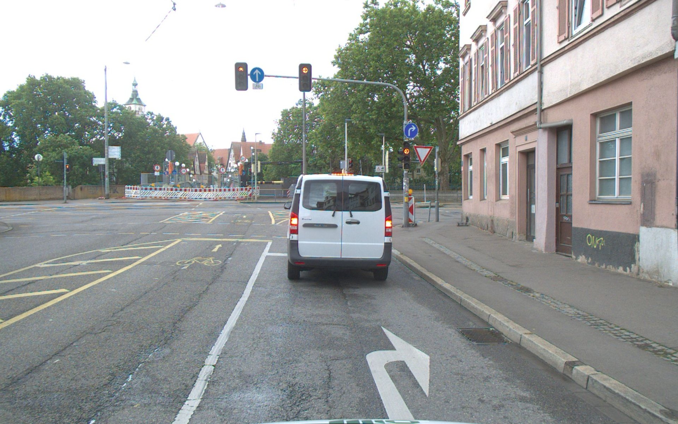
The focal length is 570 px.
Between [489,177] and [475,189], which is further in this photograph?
[475,189]

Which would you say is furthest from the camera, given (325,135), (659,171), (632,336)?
(325,135)

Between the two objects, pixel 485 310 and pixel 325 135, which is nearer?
pixel 485 310

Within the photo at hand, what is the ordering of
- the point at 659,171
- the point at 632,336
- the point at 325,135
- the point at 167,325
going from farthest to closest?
the point at 325,135 > the point at 659,171 > the point at 167,325 > the point at 632,336

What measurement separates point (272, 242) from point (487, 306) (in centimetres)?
998

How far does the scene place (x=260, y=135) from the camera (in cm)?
4525

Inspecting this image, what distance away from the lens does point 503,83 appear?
1892 centimetres

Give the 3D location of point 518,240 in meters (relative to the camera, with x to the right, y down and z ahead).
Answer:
(5.16, 0.89, 16.94)

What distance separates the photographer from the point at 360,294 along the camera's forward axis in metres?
9.34

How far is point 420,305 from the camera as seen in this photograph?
8514 millimetres

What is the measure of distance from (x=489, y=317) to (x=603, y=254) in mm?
5734

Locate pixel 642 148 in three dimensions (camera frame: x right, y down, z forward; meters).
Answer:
(5.48, -1.06, 10.48)

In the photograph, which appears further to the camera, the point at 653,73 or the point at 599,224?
the point at 599,224

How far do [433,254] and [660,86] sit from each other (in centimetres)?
622

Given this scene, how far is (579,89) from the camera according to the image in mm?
12657

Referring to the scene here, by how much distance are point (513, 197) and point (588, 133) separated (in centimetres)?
519

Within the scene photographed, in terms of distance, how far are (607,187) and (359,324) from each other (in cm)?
764

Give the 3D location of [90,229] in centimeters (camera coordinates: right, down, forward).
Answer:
(-940, 74, 2111)

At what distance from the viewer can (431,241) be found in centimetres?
1764

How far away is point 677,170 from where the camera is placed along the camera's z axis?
9494 mm

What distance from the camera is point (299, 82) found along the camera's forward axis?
22523 mm

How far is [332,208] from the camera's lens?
9670 mm

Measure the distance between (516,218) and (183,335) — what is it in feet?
42.2
